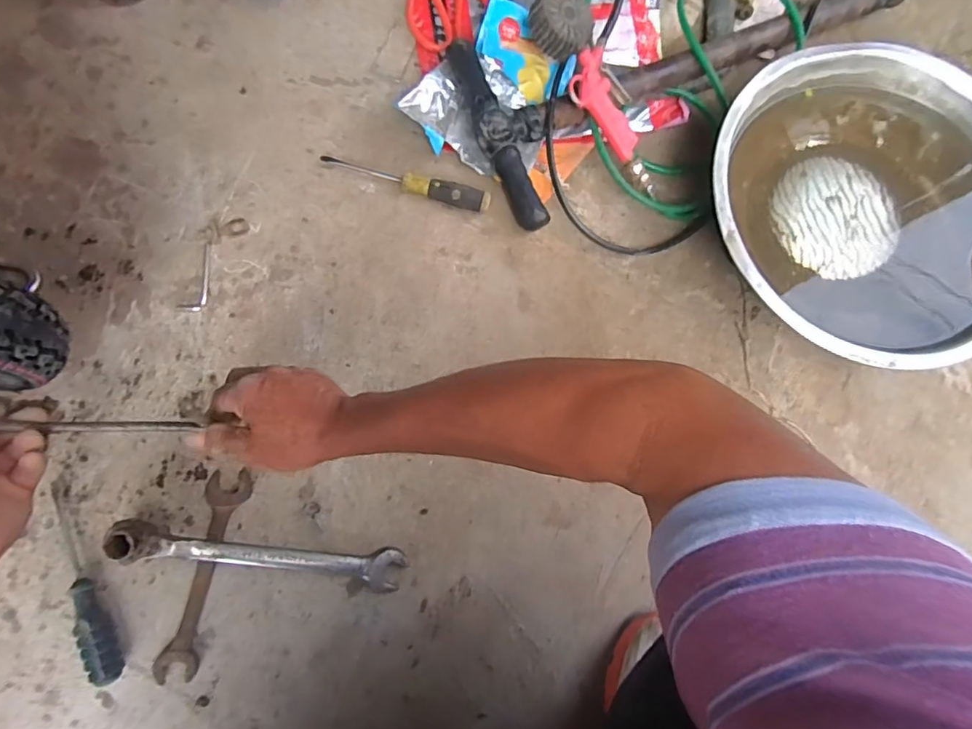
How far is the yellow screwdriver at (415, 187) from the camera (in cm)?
61.7
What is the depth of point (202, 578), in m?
0.518
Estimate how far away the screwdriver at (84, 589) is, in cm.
50.8
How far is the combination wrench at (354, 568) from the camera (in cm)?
52.3
